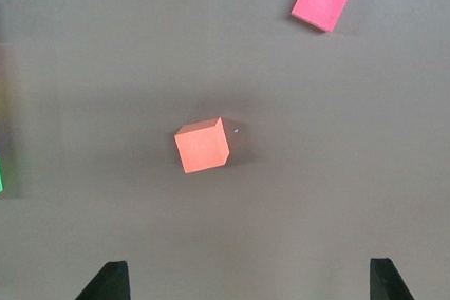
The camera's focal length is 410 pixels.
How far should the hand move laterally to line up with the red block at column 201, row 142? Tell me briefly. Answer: Should be 9.5 cm to the left.
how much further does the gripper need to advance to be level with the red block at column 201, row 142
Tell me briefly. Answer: 42.8 cm in the pointing direction.
